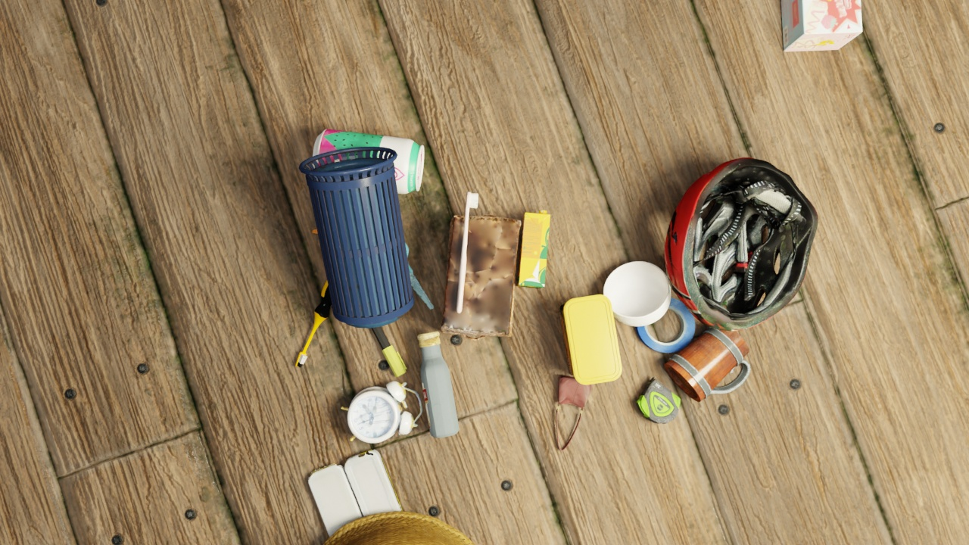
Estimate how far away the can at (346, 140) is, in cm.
110.9
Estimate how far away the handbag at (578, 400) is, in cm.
112.4
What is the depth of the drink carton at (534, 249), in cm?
111.7
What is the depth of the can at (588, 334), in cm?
108.9
